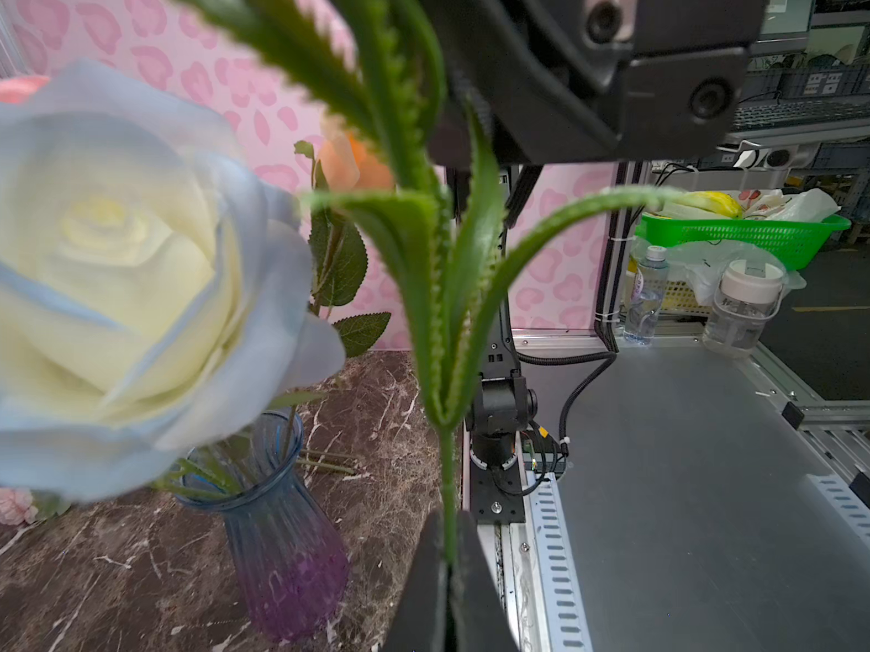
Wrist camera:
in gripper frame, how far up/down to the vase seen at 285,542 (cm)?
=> down by 23 centimeters
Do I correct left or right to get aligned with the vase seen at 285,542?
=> left
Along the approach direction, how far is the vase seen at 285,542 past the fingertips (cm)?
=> 15 centimeters
